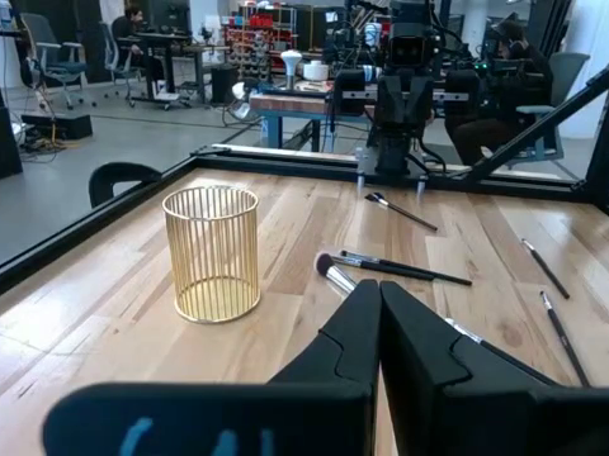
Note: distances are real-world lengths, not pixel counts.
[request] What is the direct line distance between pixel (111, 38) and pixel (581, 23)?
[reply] 15.5 ft.
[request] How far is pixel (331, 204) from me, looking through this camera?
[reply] 2.1 ft.
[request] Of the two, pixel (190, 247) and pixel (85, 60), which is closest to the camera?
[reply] Pixel (190, 247).
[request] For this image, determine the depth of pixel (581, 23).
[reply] 11.4 ft.
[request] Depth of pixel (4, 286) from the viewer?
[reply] 1.4 ft.
